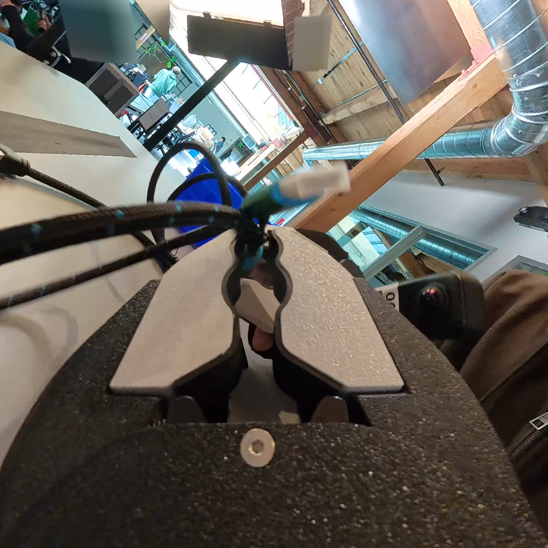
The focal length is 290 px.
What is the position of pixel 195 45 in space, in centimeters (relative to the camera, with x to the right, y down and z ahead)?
(-16.6, -48.4, 55.7)

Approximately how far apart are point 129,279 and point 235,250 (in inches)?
6.40

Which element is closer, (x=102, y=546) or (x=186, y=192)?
(x=102, y=546)

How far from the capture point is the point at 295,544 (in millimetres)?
43

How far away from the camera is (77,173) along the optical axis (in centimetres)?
27.4

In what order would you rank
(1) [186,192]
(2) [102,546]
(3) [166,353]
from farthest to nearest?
(1) [186,192]
(3) [166,353]
(2) [102,546]

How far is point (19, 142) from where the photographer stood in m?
0.23

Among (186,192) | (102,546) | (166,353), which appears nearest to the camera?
(102,546)

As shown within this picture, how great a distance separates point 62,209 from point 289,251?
8.29 inches

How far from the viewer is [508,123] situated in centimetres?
172.2

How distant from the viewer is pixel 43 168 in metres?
0.23

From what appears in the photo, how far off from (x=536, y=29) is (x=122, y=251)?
201.4 centimetres

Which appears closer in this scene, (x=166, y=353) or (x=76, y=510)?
(x=76, y=510)

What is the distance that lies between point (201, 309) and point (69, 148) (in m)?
0.34

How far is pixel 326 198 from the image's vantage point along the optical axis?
185.3 centimetres

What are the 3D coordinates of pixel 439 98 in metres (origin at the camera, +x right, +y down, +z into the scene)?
(1.067, -1.154, 1.833)

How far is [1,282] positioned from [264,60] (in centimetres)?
60.9

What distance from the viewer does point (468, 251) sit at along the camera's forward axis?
2.81 meters

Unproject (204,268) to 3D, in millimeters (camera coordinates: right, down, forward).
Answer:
(-25, -3, 99)

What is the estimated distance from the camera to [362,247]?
4498 mm

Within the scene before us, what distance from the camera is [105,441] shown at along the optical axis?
55 millimetres

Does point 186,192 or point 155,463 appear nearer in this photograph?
point 155,463

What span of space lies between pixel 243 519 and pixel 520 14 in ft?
6.75
